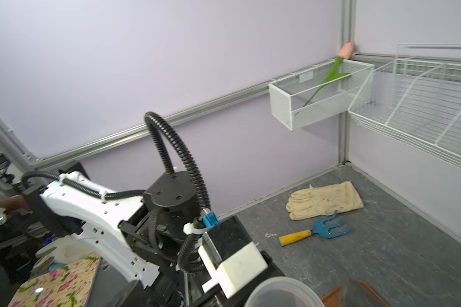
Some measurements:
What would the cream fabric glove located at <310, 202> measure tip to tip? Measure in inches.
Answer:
9.7 inches
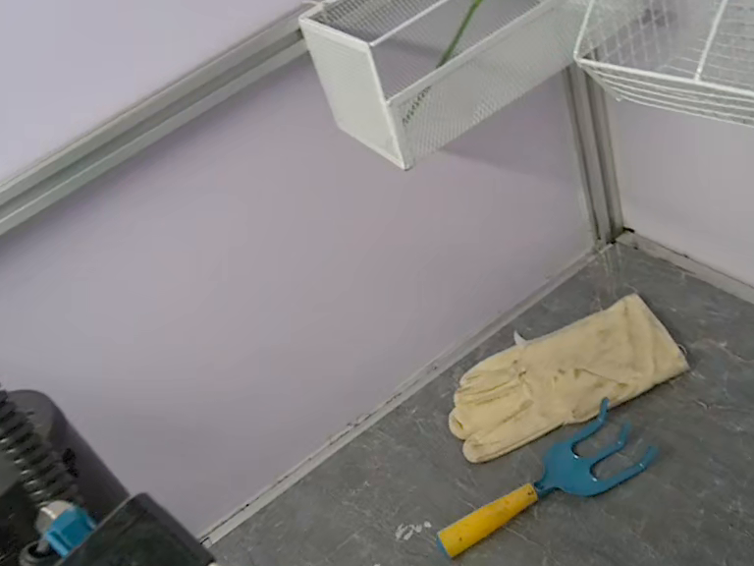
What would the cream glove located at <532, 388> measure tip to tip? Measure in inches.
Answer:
9.7 inches
